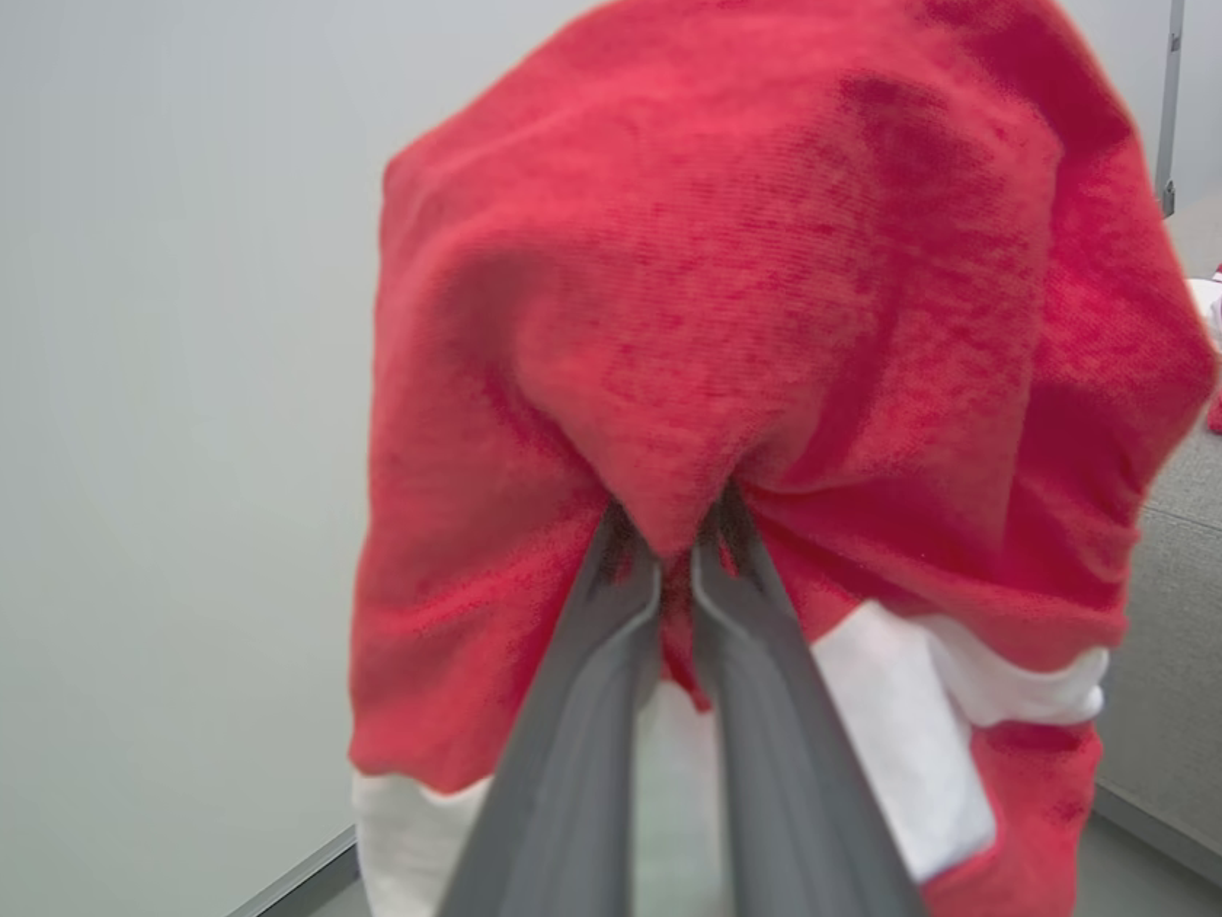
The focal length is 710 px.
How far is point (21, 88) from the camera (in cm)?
38.7
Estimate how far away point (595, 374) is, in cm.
8.2
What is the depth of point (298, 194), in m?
0.492
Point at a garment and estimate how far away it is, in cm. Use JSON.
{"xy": [780, 265], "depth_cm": 7.9}
